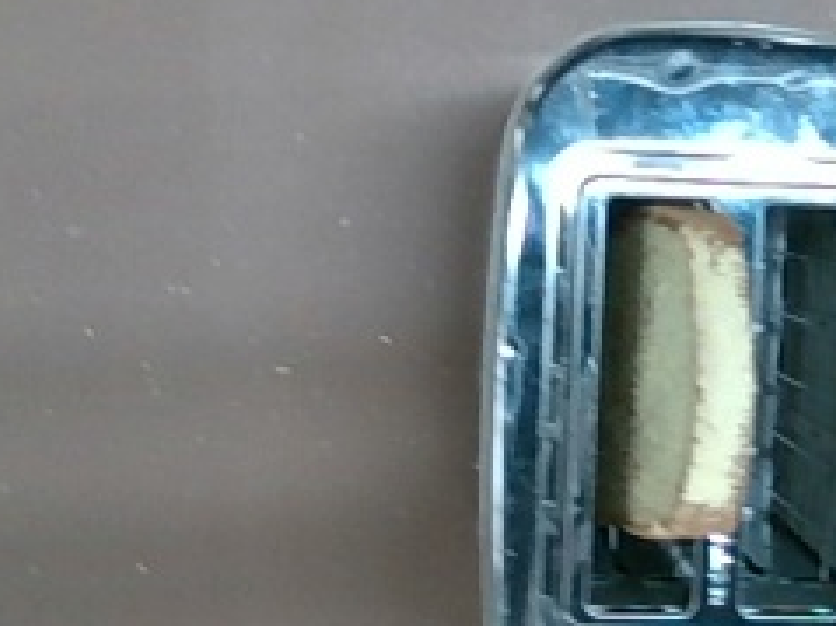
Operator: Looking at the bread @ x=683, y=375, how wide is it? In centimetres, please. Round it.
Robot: 5
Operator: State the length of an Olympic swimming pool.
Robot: 50 metres
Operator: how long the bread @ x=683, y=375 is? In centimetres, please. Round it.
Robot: 11
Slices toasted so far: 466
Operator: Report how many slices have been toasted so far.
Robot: 466 slices
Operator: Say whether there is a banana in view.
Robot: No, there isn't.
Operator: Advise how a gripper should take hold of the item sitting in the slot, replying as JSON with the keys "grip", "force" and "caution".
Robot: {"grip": "pinch the two broad faces near the exposed top edge", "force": "gentle", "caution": "lift straight up and avoid touching the metal, which may be hot"}
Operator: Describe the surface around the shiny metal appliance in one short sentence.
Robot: It is a plain greyish-brown surface with a few scattered crumbs.
